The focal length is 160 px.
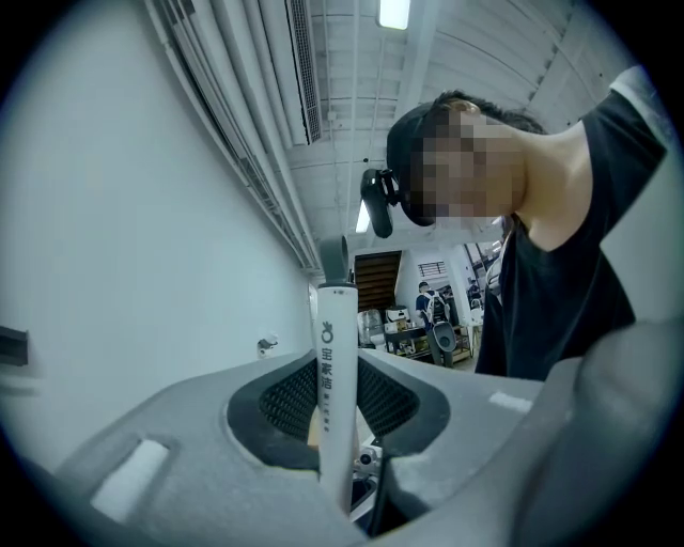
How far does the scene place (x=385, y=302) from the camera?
4.61m

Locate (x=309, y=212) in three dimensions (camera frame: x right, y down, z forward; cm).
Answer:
(-47.6, -95.8, 256.2)

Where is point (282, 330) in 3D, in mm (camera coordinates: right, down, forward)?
(-794, 871, 2164)

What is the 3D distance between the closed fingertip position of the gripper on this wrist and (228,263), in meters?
1.42

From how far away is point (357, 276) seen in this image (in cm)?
445.8

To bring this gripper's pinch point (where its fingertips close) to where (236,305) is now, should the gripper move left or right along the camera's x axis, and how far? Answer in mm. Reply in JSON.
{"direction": "left", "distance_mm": 871}

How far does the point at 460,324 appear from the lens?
2.91m

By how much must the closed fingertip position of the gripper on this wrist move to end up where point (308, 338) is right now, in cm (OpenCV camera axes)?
(-74.7, 163.6, 367.2)

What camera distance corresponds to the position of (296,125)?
1.07 m

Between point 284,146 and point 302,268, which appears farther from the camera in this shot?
point 302,268

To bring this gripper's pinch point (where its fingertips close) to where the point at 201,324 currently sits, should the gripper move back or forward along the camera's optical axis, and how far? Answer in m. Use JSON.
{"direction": "forward", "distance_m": 0.686}

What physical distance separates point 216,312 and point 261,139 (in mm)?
1495

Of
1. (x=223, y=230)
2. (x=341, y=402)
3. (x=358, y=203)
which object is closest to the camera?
(x=341, y=402)

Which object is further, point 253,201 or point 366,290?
point 366,290

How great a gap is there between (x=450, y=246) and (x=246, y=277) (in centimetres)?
447.6

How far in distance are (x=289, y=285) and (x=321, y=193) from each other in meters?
1.66

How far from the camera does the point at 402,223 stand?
10.124 ft

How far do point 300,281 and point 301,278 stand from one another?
0.21 meters

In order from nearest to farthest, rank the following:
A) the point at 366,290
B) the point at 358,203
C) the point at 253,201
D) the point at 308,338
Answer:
the point at 253,201
the point at 358,203
the point at 308,338
the point at 366,290

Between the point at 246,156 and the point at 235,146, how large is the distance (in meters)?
0.13

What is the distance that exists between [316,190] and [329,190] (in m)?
0.18

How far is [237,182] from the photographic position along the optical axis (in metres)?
1.39

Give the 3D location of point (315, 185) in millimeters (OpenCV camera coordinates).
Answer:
(-304, -1149, 2035)

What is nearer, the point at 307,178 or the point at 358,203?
the point at 307,178

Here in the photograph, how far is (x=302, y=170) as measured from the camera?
5.801 feet

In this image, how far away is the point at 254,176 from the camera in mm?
1552

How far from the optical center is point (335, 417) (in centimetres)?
8.1
